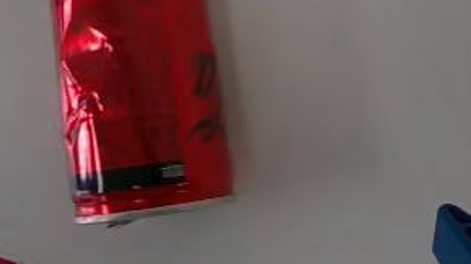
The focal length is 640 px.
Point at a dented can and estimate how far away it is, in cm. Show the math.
Location: (137, 52)
Opposite edges: (58, 62), (211, 39)
Apparent size = sqrt((211 - 58)^2 + (62 - 39)^2) = 155 px
True size ≈ 4.9 cm
Depth = focal length * true size / apparent size = 640 * 4.9 / 155 = 20.2 cm
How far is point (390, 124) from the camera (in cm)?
21.1
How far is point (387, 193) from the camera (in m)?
0.209
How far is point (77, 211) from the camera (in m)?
0.192
